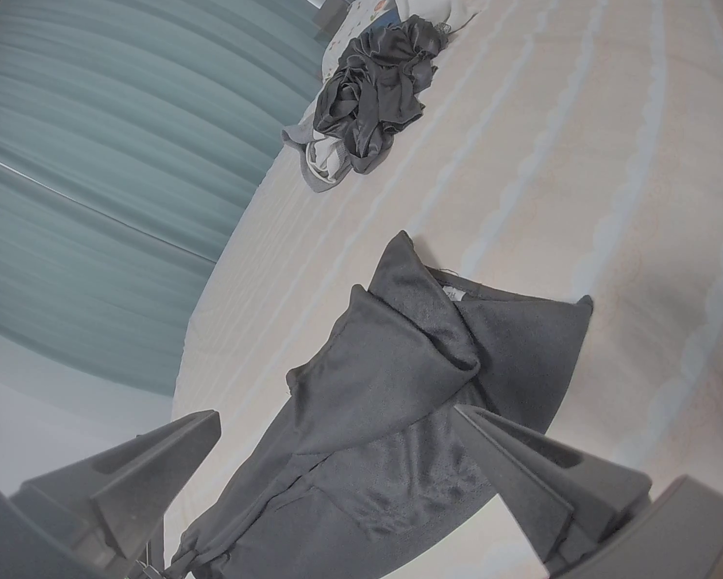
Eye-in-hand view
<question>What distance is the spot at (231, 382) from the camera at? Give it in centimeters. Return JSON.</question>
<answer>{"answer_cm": 44.2}</answer>
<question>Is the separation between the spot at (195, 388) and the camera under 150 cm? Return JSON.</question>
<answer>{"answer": true}</answer>
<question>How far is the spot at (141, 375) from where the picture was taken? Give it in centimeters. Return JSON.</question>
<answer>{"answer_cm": 170.9}</answer>
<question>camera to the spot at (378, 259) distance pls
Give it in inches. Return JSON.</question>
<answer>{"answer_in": 10.3}</answer>
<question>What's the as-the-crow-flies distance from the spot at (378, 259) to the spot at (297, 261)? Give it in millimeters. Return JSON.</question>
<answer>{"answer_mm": 195}</answer>
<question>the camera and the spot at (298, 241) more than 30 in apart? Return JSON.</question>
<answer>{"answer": false}</answer>
